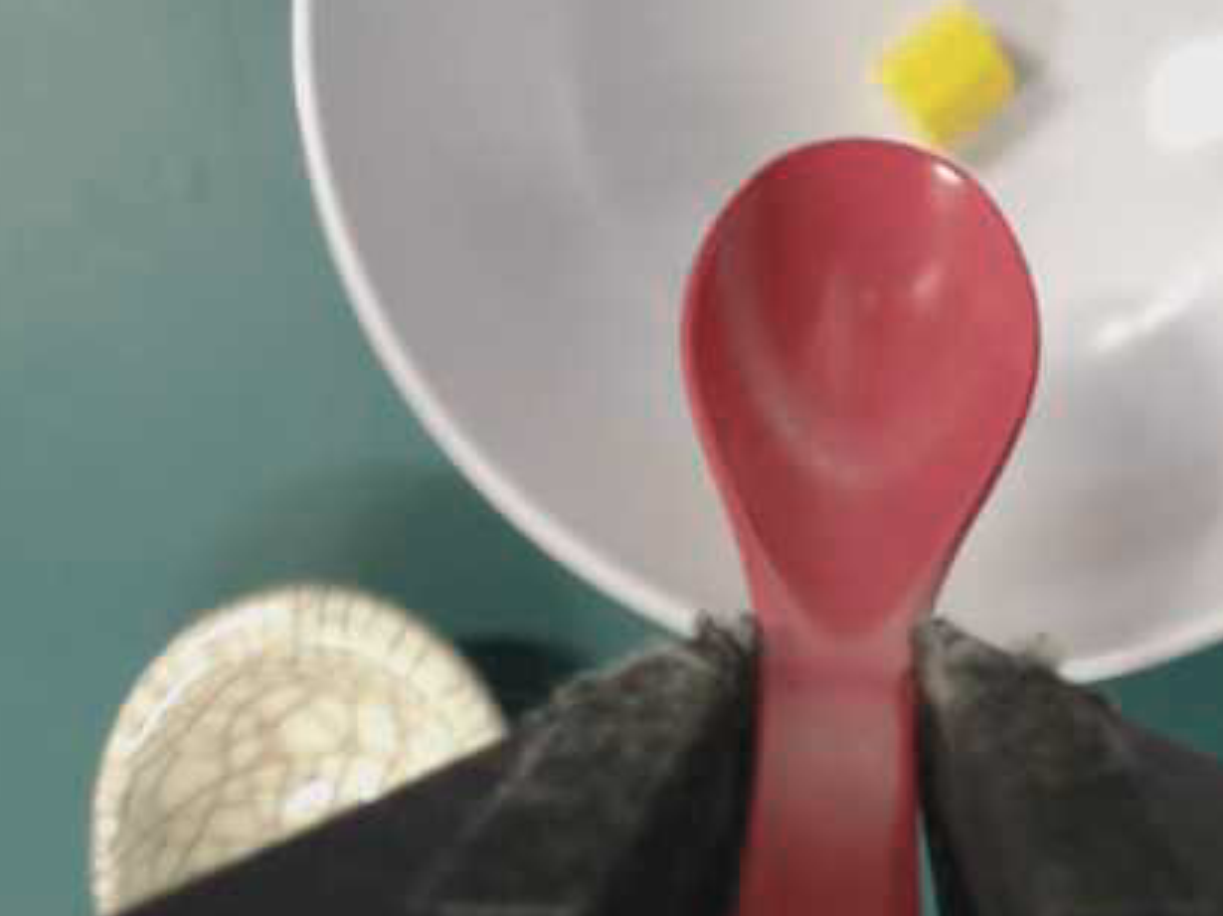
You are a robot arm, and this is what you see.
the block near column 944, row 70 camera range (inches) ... 10.0
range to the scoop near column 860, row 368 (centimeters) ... 18.4
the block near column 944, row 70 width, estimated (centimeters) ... 1.6
